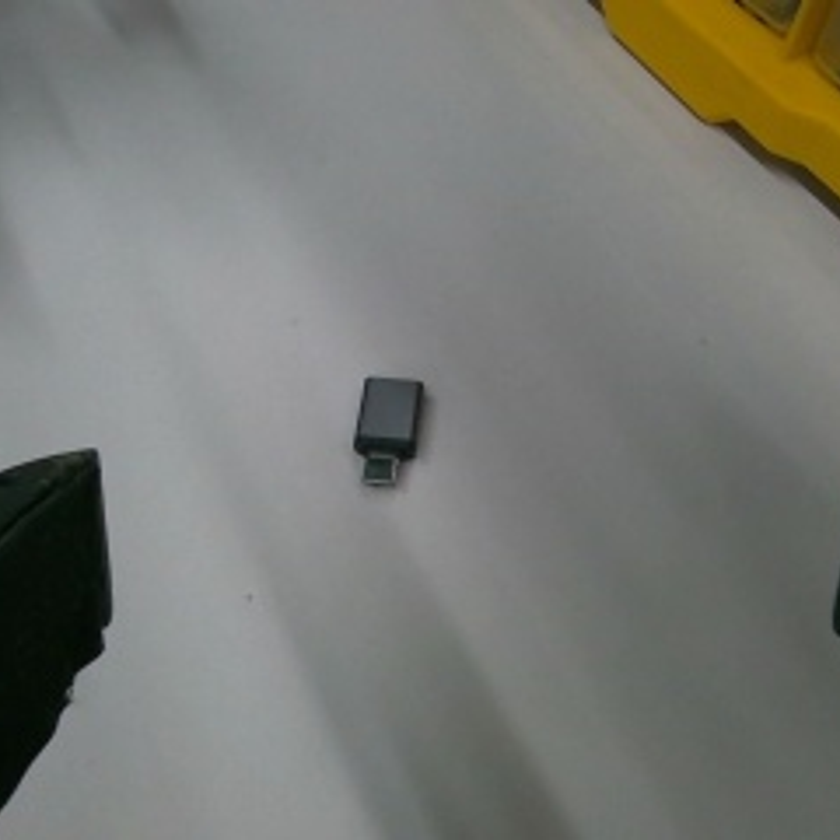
What gripper opening do I need for the small dark adapter?
about 14 millimetres
Give me a length estimate for the small dark adapter.
about 26 millimetres
